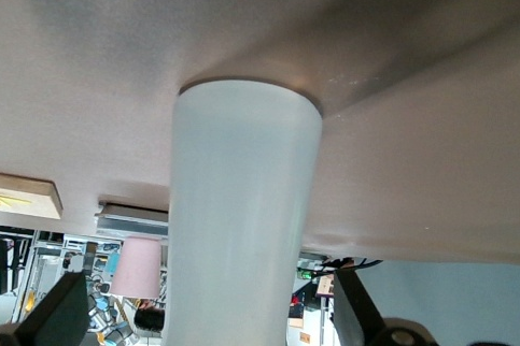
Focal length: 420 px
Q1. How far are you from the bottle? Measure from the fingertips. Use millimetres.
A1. 20 mm

